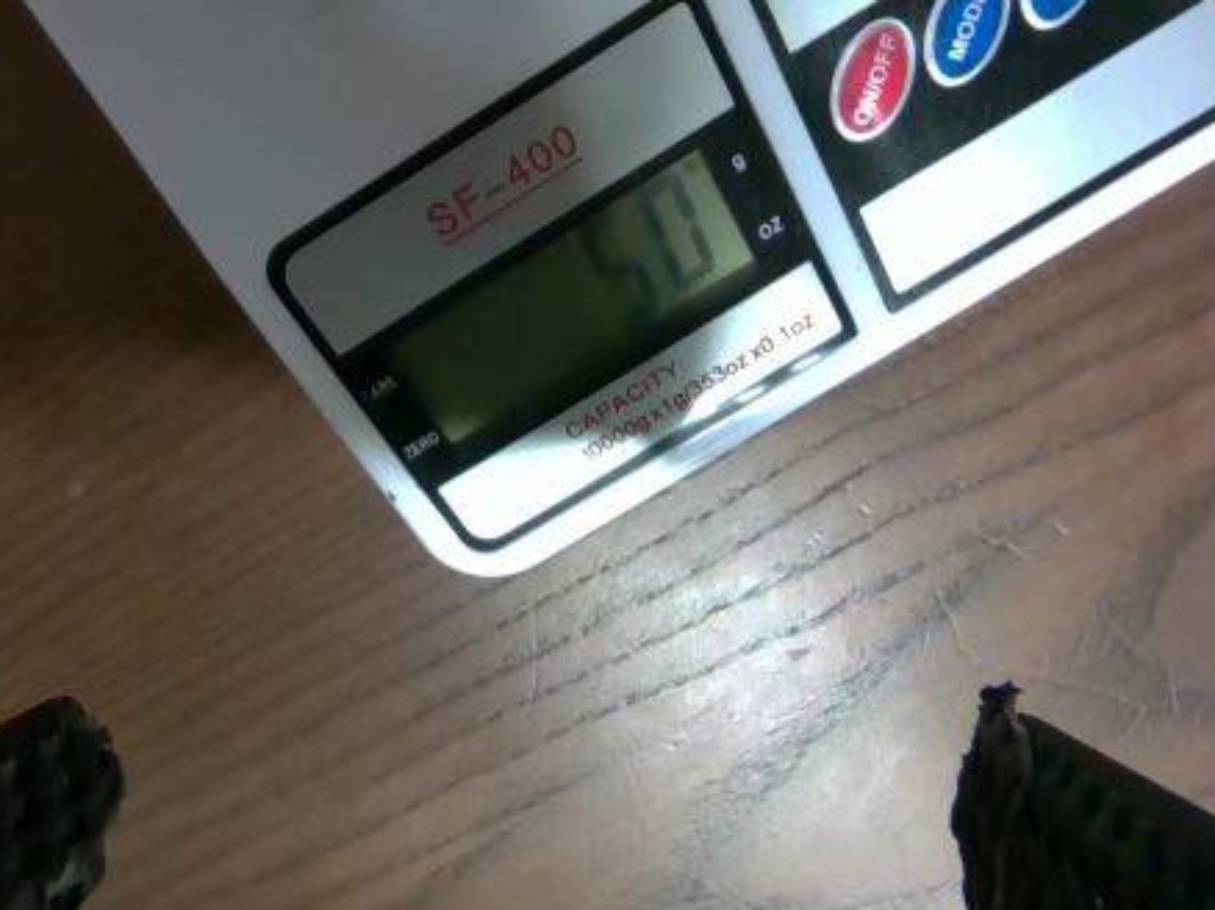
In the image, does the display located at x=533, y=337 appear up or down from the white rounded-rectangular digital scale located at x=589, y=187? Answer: down
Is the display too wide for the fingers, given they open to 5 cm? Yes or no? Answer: no
